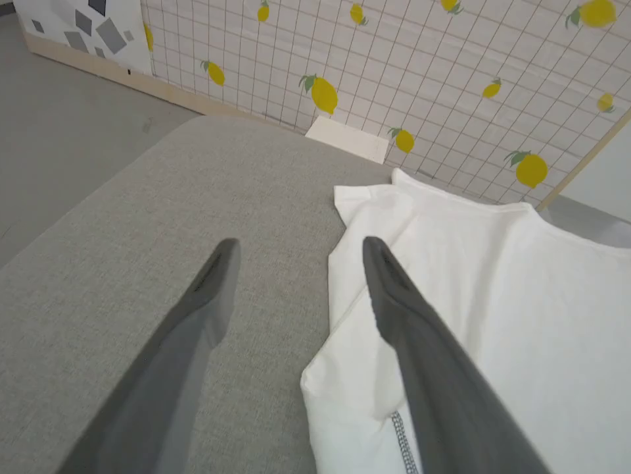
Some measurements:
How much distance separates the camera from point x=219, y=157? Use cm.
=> 40.1
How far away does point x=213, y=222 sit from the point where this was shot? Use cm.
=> 32.2
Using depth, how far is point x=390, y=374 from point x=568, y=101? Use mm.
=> 832
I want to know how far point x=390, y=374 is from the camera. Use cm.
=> 25.4
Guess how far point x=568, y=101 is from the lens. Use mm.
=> 755
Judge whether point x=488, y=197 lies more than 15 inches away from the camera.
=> Yep
